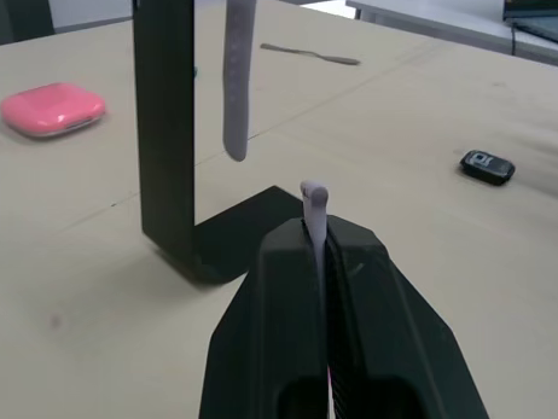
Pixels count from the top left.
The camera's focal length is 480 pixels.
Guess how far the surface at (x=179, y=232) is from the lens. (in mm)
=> ~253 millimeters
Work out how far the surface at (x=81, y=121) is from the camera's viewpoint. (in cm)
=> ~41.8 centimeters
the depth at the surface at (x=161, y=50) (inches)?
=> ~8.1 inches
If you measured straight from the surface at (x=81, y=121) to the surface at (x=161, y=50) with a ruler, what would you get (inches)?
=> ~9.7 inches
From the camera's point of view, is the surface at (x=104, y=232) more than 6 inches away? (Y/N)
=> Y
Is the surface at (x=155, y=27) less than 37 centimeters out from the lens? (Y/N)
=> Y
